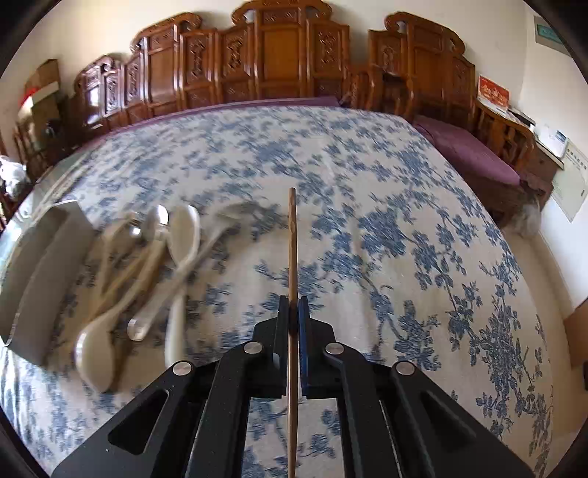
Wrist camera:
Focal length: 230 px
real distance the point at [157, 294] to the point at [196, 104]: 50 inches
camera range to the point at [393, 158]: 13 inches
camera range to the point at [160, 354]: 5 inches
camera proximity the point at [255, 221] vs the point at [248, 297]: the point at [248, 297]
